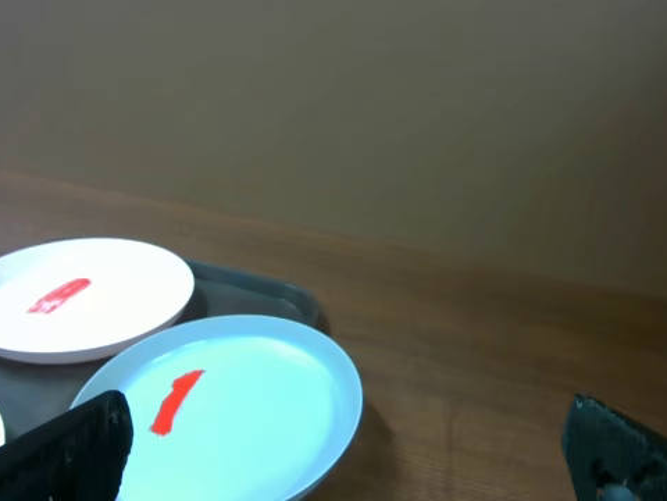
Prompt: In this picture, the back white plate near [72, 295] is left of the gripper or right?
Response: Left.

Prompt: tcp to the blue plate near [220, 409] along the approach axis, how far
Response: 16.4 cm.

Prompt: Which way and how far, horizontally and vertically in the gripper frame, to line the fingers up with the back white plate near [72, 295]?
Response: Left: 25.0 cm, down: 13.5 cm.

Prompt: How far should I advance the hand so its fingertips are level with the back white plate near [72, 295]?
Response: 27.7 cm.

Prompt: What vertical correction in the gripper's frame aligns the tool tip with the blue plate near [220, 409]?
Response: Down: 15.9 cm.

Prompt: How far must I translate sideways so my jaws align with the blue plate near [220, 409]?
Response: Left: 8.9 cm.

